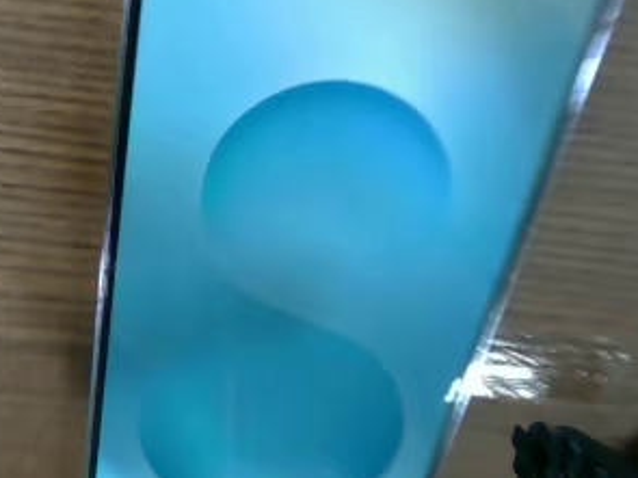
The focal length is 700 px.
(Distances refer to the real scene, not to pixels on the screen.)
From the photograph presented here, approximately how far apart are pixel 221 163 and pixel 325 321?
0.116ft

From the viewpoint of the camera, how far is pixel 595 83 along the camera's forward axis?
12.6 centimetres

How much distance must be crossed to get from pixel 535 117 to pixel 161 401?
0.08 metres

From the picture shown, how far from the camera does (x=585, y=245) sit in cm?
14.1

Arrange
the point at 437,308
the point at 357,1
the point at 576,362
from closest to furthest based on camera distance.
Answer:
the point at 357,1 < the point at 437,308 < the point at 576,362

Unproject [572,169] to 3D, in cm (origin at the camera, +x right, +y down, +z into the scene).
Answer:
(4.4, -1.3, 13.3)

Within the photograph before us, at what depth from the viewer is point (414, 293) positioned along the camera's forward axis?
0.13 m

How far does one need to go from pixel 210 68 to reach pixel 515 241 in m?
0.06

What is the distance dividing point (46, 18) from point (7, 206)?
0.03 m

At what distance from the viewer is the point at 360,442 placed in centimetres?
14.2

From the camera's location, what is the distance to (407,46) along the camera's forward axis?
108 millimetres

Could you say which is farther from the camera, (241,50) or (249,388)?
(249,388)

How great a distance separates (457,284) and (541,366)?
0.04 meters

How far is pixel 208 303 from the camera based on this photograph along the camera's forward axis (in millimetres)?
122

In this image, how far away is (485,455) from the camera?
0.536ft

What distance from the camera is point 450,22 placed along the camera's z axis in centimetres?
10.7

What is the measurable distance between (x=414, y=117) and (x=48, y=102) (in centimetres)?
5.9

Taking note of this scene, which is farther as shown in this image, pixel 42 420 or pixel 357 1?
pixel 42 420

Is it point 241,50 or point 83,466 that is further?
point 83,466

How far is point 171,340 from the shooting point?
0.410ft

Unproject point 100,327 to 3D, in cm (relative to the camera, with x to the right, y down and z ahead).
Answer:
(-4.2, 1.7, 13.1)

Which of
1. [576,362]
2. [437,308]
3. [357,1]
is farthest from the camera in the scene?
[576,362]

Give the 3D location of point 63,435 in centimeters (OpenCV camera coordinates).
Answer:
(-5.3, 4.1, 14.2)
